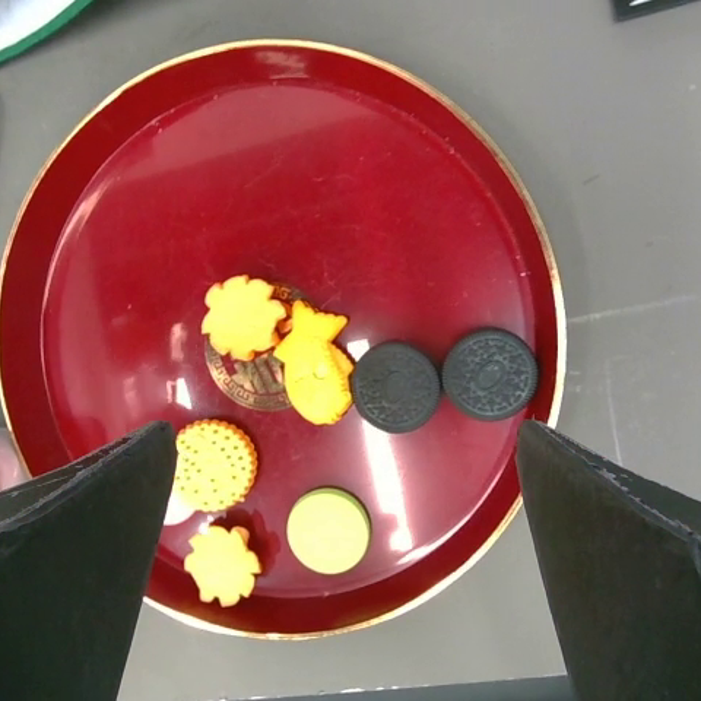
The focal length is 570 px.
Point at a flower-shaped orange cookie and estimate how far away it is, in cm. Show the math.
Location: (224, 568)
Opposite edges: (206, 532), (241, 598)
Size in pixels = sqrt((241 - 206)**2 + (598 - 532)**2) = 75 px
Actual size ~ 4.0 cm
Distance = focal length * actual size / size in pixels = 570 * 4.0 / 75 = 30.4 cm
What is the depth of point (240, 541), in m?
0.304
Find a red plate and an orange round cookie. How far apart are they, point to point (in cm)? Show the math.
Red plate: pixel (305, 167), depth ~ 30.0 cm
Orange round cookie: pixel (218, 460), depth ~ 30.3 cm
Offset in the image plane ~ 16.1 cm
Depth offset = 30.3 - 30.0 = 0.3 cm
Total distance = sqrt(offset in the image plane**2 + depth offset**2) = sqrt(16.1**2 + 0.3**2) = 16.1 cm
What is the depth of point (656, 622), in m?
0.082
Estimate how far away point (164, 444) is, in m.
0.139
